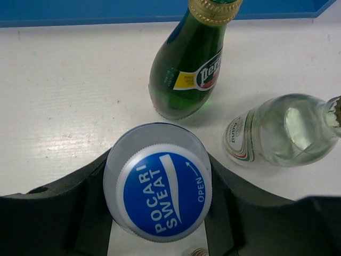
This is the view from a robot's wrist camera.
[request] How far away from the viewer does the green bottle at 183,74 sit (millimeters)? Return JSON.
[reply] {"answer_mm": 163}
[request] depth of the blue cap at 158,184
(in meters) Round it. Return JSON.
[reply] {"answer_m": 0.08}
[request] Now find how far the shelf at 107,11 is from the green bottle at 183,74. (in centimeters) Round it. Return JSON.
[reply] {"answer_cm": 20}
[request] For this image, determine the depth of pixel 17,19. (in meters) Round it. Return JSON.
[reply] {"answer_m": 0.27}
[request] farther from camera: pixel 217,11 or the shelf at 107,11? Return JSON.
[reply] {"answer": "shelf at 107,11"}
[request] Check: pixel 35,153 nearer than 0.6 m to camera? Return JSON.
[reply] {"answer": true}
